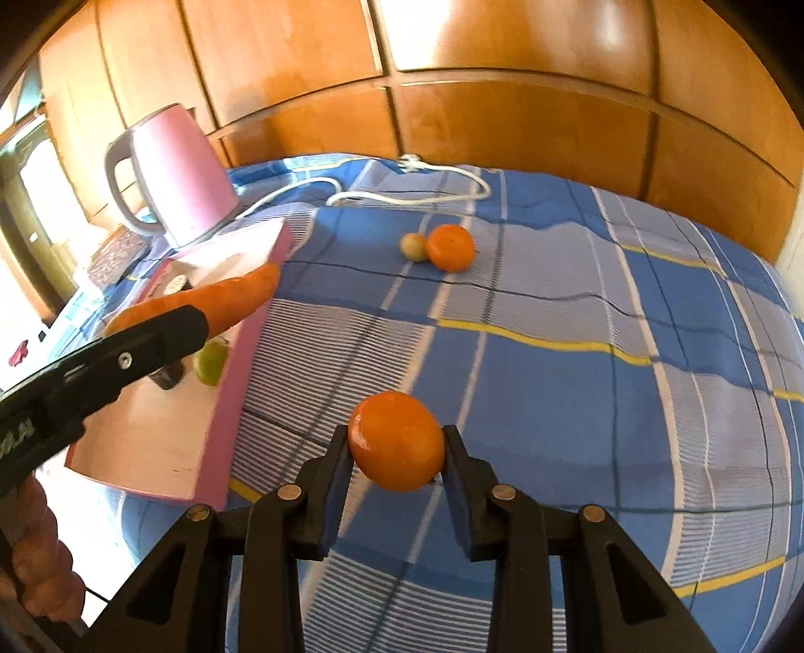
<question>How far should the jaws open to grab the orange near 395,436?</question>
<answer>About 3.2 centimeters.</answer>
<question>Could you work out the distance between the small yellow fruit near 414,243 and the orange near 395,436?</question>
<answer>About 19.6 centimeters.</answer>
